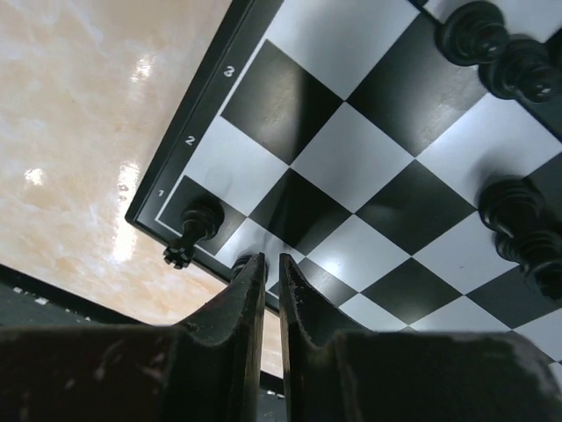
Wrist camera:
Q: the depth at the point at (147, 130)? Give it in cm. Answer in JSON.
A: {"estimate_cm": 15.2}
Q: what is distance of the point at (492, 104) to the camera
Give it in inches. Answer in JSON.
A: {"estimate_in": 4.1}
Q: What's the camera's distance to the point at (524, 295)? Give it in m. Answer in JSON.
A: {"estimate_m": 0.142}
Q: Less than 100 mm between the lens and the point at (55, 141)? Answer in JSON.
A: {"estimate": false}
